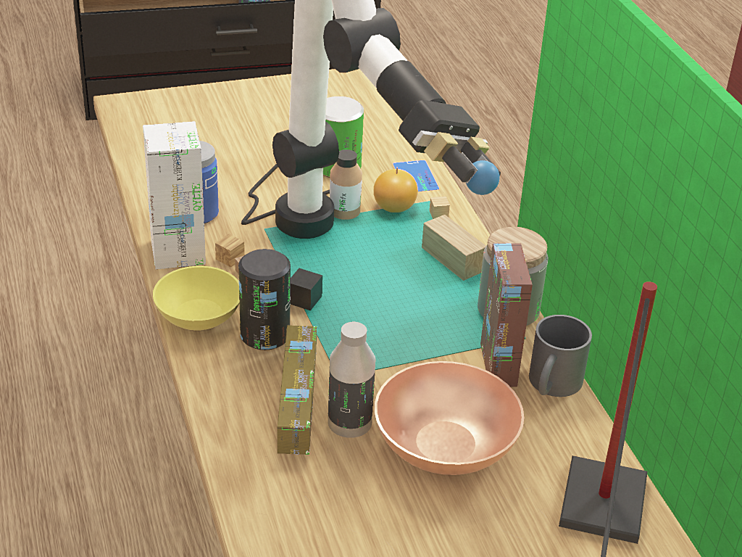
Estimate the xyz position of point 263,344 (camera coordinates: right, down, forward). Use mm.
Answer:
(-140, 85, 1699)

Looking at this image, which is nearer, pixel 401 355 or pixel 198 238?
pixel 401 355

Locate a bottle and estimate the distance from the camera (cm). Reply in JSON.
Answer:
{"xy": [346, 186], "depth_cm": 191.7}

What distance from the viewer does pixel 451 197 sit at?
201.5 cm

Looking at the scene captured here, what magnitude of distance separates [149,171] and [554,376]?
1.961ft

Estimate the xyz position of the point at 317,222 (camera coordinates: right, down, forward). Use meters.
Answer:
(-0.078, -0.081, 1.892)

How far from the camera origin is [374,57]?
1577mm

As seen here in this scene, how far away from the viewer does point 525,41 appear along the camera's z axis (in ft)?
12.922

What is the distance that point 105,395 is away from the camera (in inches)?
103.30

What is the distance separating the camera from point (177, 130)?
1.766m

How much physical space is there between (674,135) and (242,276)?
30.34 inches

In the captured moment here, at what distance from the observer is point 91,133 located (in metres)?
3.417

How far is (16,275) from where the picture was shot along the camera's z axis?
2.923 meters

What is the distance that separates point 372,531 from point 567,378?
341 mm

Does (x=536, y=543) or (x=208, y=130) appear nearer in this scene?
(x=536, y=543)

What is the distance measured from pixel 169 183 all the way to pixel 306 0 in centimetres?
30.7

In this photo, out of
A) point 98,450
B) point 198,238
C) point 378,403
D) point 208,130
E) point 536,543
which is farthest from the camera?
point 98,450

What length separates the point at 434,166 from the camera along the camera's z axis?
208.5 cm
